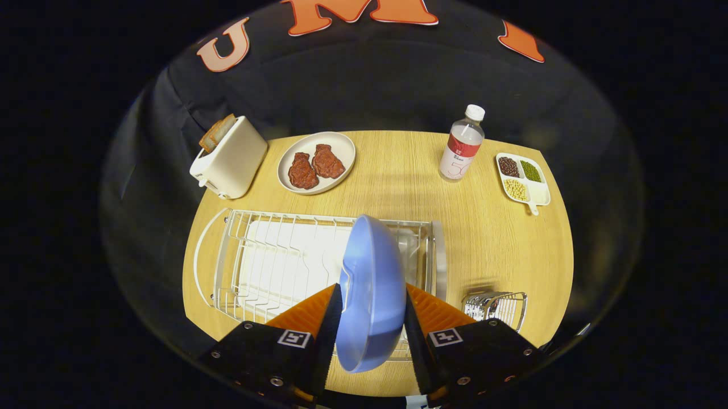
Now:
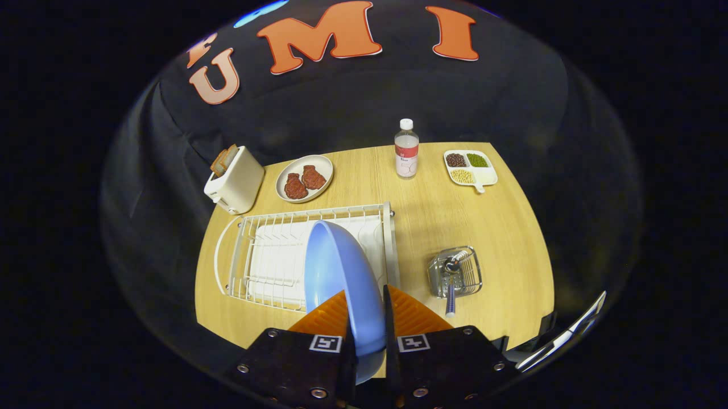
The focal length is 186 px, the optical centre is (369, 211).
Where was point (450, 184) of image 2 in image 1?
[501, 198]
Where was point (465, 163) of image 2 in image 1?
[519, 173]
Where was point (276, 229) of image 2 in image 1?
[272, 228]
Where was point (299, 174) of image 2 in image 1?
[309, 154]
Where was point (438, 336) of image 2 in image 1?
on the gripper
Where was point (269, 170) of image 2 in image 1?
[273, 146]
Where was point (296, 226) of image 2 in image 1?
[299, 229]
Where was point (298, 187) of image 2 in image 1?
[307, 172]
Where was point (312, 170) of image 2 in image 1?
[327, 151]
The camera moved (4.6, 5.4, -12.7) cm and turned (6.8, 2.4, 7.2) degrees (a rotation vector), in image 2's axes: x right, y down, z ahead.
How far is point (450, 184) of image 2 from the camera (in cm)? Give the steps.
Same point in image 1: (501, 198)
Lens distortion: too large to triangulate
Depth by eye ≈ 47.5 cm
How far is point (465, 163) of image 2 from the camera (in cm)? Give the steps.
Same point in image 1: (519, 173)
Lens distortion: too large to triangulate
Depth by eye ≈ 49.1 cm
